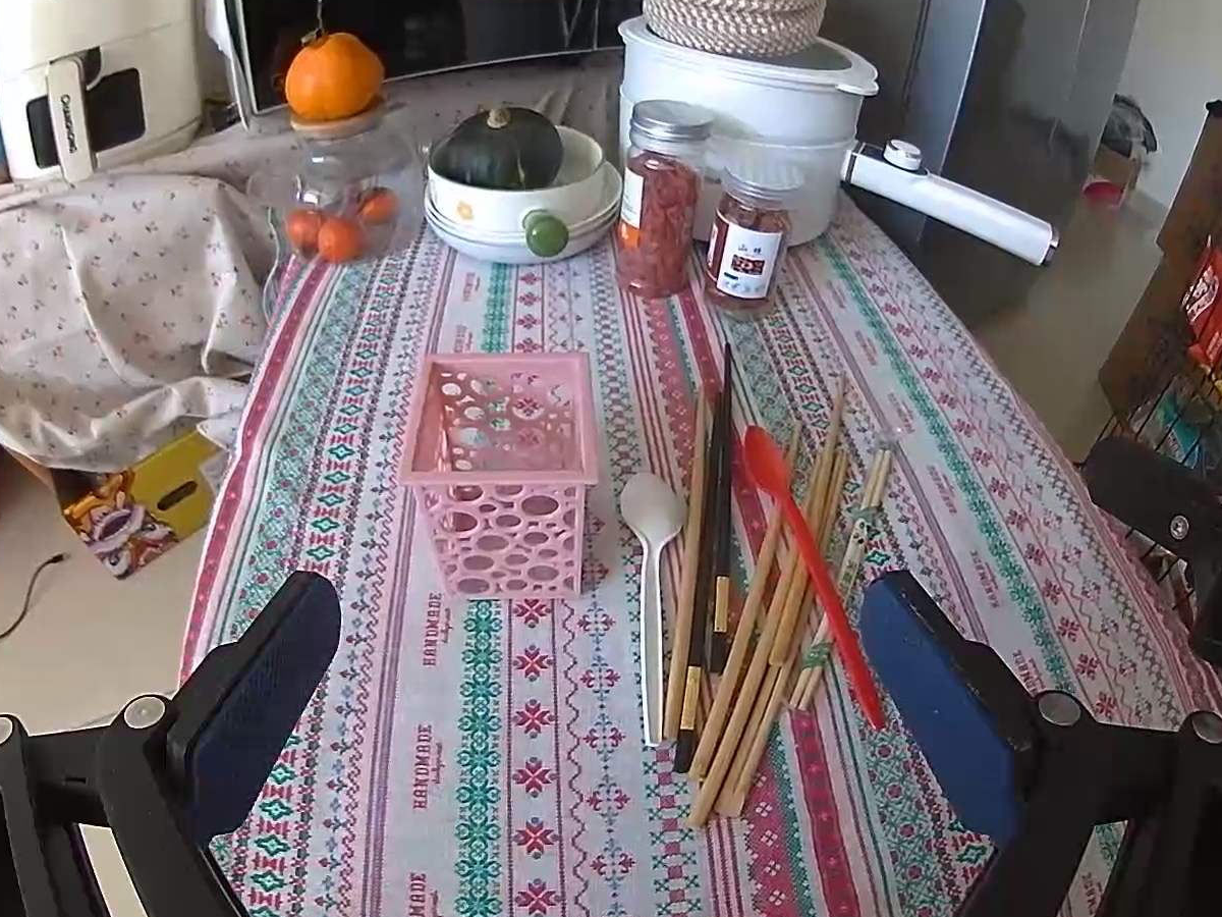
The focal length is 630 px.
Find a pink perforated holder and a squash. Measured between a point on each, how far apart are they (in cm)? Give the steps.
Pink perforated holder: at (501, 451), depth ≈ 31.8 cm
Squash: at (512, 149), depth ≈ 46.3 cm
Offset in the image plane ≈ 22.4 cm
Depth offset = 46.3 − 31.8 = 14.5 cm
Distance = √(offset in the image plane² + depth offset²) = √(22.4² + 14.5²) = 26.7 cm
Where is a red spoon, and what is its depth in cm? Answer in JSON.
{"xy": [762, 456], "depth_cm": 35.6}
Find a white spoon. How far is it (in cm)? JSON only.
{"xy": [649, 502], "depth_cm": 33.5}
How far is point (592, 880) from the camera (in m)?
0.20
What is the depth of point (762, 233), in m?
0.42
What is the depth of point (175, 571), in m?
0.59
